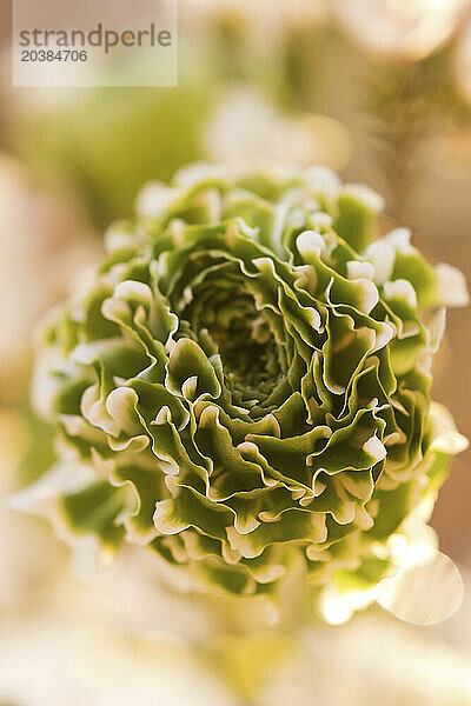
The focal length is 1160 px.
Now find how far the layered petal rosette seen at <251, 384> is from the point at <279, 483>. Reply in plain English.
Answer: The Euclidean distance from the point at <279, 483> to the layered petal rosette seen at <251, 384> measures 16 mm.
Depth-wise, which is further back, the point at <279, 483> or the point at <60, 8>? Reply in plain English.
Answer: For the point at <279, 483> versus the point at <60, 8>, the deeper object is the point at <60, 8>.
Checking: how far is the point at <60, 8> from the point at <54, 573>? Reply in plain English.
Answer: The segment joining the point at <60, 8> and the point at <54, 573> has a length of 108 mm.
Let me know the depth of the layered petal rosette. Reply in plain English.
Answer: From where the picture was taken, the layered petal rosette is about 164 mm away.
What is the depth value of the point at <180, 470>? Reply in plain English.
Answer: In camera coordinates, the point at <180, 470> has a depth of 157 mm.
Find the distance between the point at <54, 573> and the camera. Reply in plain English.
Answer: From where the picture was taken, the point at <54, 573> is about 231 mm away.
